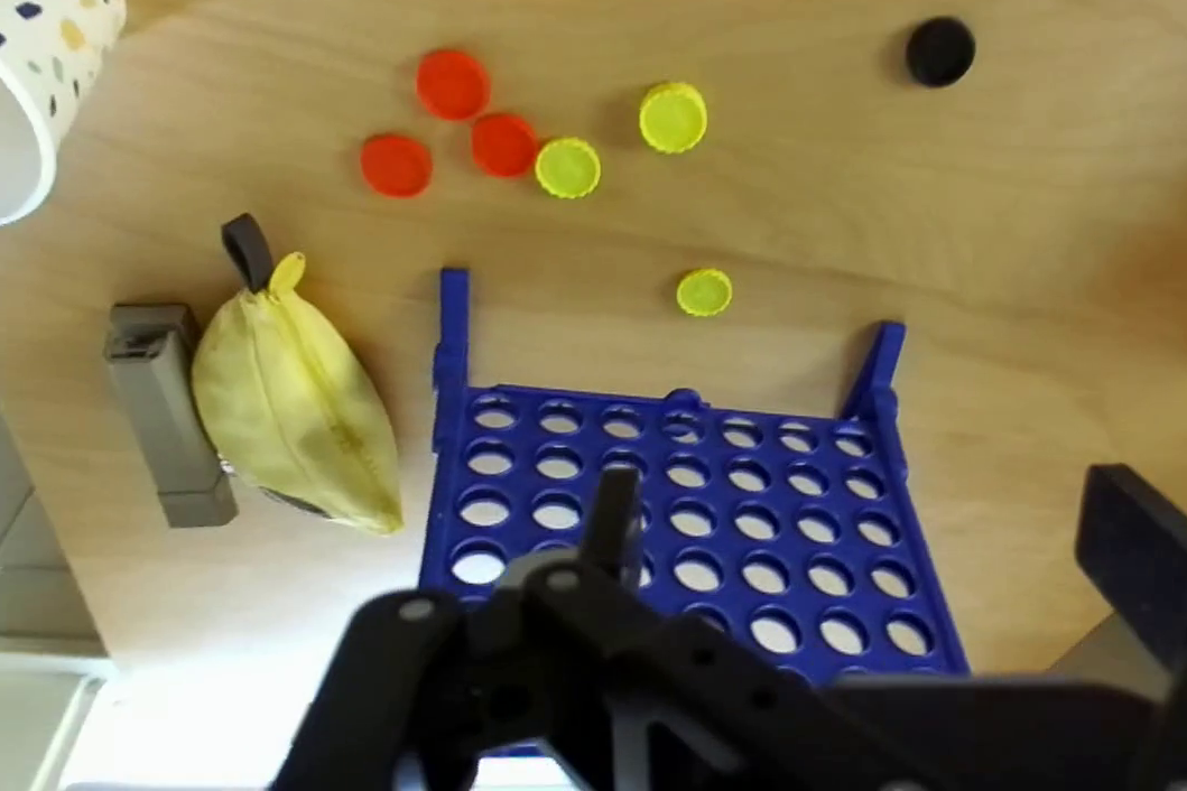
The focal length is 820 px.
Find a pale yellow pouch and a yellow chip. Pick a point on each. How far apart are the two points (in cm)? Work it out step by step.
Pale yellow pouch: at (285, 394), depth ≈ 45.1 cm
Yellow chip: at (674, 105), depth ≈ 39.3 cm
Offset across the image ≈ 25.7 cm
Depth offset = 45.1 − 39.3 = 5.8 cm
Total distance = √(offset across the image² + depth offset²) = √(25.7² + 5.8²) = 26.3 cm
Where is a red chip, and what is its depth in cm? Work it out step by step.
Position in the image: (504, 139)
Edge pixels: (472, 145), (537, 145)
Apparent size = 537 − 472 = 65 px
Actual size ≈ 3.1 cm
Distance = focal length × actual size / apparent size = 820 × 3.1 / 65 = 39.1 cm
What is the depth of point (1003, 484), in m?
0.652
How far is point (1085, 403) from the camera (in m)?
0.590
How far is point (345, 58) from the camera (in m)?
0.371
